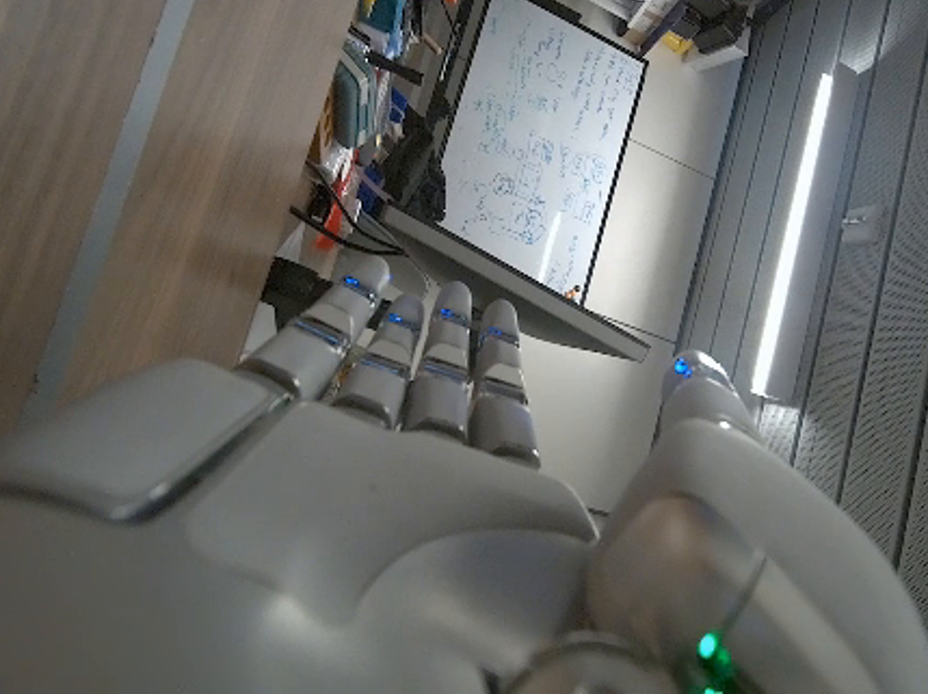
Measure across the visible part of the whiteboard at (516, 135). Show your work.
True size ≈ 76.5 cm
Opposite edges: (455, 119), (620, 163)
Size in the image = √((620 - 455)² + (163 - 119)²) = 171 px
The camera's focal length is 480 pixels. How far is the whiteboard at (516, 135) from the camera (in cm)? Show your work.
Distance = focal length · true size / size in the image = 480 · 76.5 / 171 = 214.7 cm
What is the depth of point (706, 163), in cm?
259.7
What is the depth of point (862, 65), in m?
1.920
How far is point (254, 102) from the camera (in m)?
0.318
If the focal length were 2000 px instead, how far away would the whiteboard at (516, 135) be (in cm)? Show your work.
Distance = focal length · true size / size in the image = 2000 · 76.5 / 171 = 894.7 cm
